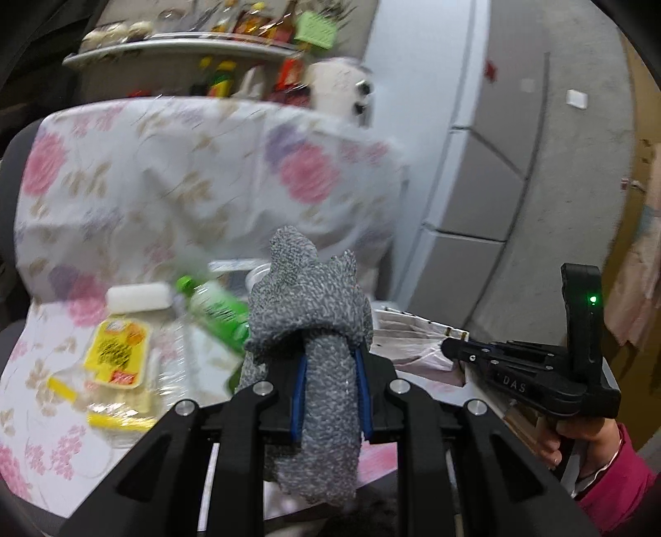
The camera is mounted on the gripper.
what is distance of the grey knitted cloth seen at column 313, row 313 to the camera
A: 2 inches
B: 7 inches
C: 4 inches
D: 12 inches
C
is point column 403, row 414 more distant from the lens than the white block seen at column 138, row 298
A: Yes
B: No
B
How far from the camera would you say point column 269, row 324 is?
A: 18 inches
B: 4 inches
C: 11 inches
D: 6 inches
B
